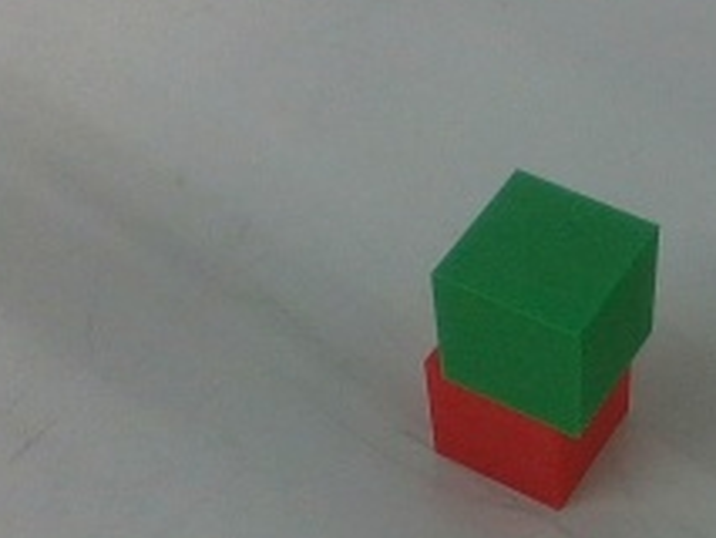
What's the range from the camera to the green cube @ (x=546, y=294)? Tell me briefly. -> About 43.7 centimeters from the camera.
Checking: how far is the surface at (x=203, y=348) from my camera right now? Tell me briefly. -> About 56.2 centimeters from the camera.
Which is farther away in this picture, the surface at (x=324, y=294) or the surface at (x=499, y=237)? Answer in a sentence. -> The surface at (x=324, y=294) is the farther one.
